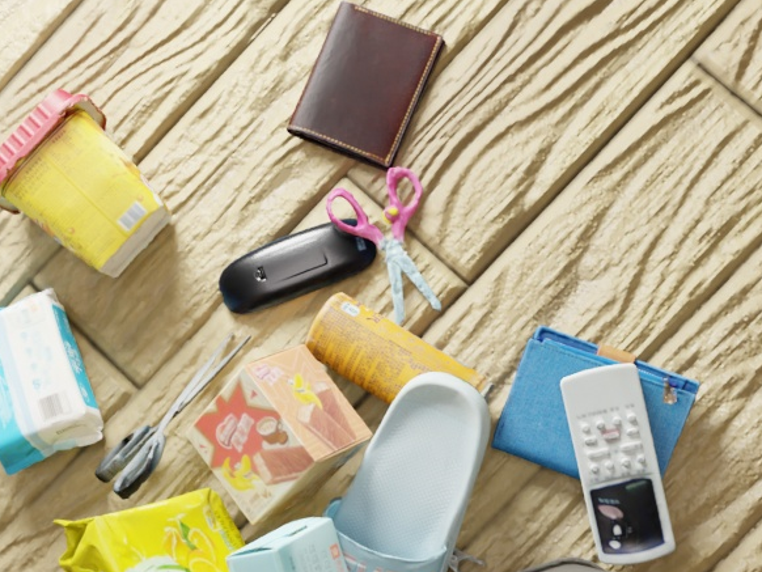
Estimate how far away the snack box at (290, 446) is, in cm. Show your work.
Edge pixels: (212, 474), (335, 382)
Physical span across the view ≈ 11.9 cm
Span in the image = √((335 - 212)² + (474 - 382)²) = 154 px
Focal length ≈ 1200 px
Distance = focal length · physical span / span in the image = 1200 · 11.9 / 154 = 92.7 cm
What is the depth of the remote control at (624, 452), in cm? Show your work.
Edge pixels: (597, 367), (638, 563)
Physical span across the view ≈ 15.1 cm
Span in the image = √((638 - 597)² + (563 - 367)²) = 200 px
Distance = focal length · physical span / span in the image = 1200 · 15.1 / 200 = 90.6 cm
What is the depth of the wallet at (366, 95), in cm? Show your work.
Edge pixels: (393, 19), (337, 151)
Physical span across the view ≈ 12.0 cm
Span in the image = √((393 - 337)² + (151 - 19)²) = 143 px
Distance = focal length · physical span / span in the image = 1200 · 12.0 / 143 = 100.7 cm
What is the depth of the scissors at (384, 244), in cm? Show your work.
Edge pixels: (387, 170), (439, 310)
Physical span across the view ≈ 12.2 cm
Span in the image = √((439 - 387)² + (310 - 170)²) = 149 px
Distance = focal length · physical span / span in the image = 1200 · 12.2 / 149 = 98.3 cm
